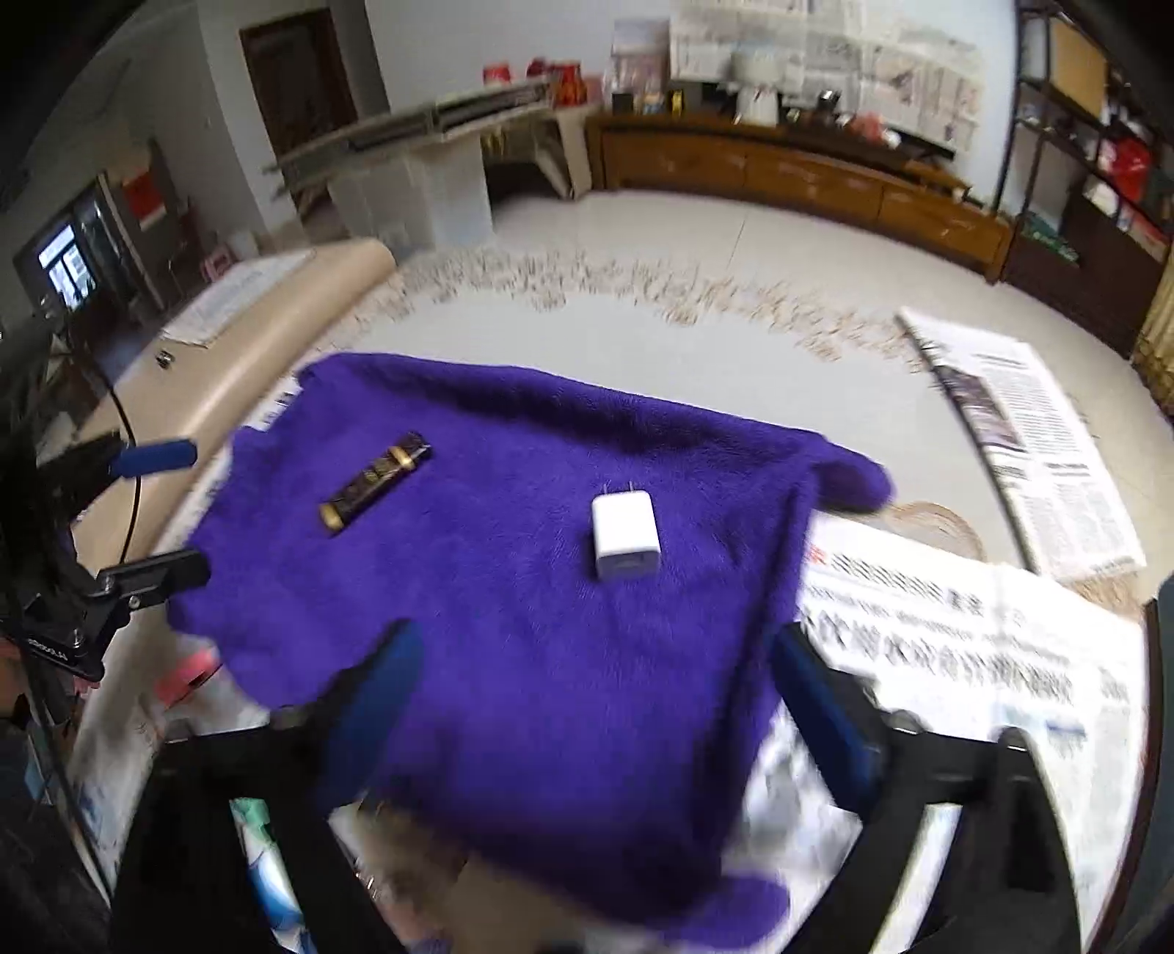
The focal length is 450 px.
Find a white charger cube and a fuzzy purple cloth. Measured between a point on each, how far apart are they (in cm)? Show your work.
White charger cube: at (624, 539), depth ≈ 18.4 cm
Fuzzy purple cloth: at (513, 587), depth ≈ 20.3 cm
Gap across the image ≈ 5.5 cm
Depth gap = 20.3 − 18.4 = 1.9 cm
Distance = √(gap across the image² + depth gap²) = √(5.5² + 1.9²) = 5.8 cm
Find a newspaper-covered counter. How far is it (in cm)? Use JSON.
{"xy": [954, 646], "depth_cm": 16.3}
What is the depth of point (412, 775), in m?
0.155
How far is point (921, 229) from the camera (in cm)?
120.1
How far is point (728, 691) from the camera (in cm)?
16.1
